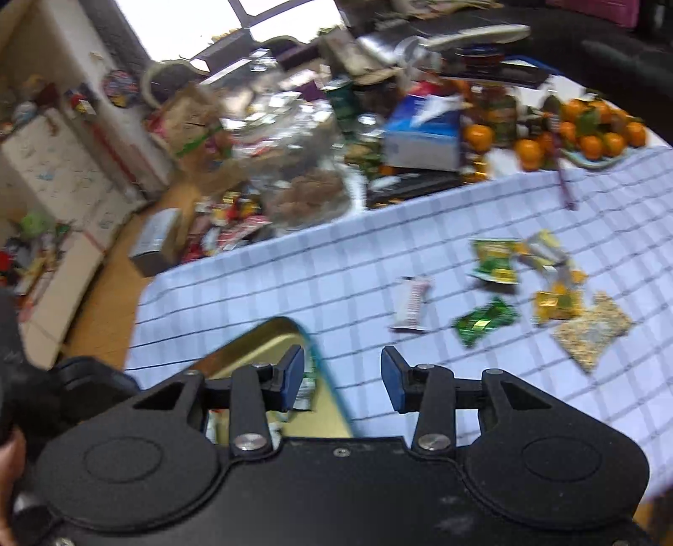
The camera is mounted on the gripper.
Looking at this photo, what's the depth of the cloth at <319, 269>? I need it in cm. No need to be exact. Digits only. -> 38
Range to point <102, 149>? I need it in cm. No need to be exact. Digits only. -> 168
depth check: point <522, 252> vs point <227, 279>, which is farther -> point <227, 279>
How far is point <327, 169> from me, looking through this camera? I need it in cm. No need to be exact. Digits only. -> 42
What distance separates point <160, 371> from the camera? I need it in cm. No need to be exact. Digits only. -> 38
Compute the depth of point <132, 124> in camera coordinates. I need it in cm. No need to be exact. Digits only. -> 179
what is distance of point <254, 158> to the camera
I need it in cm. No need to be exact. Digits only. -> 37
Can you estimate how far the cloth at <319, 269> is from point <522, 252>? I need it in cm. No need to be exact. Digits only. -> 23
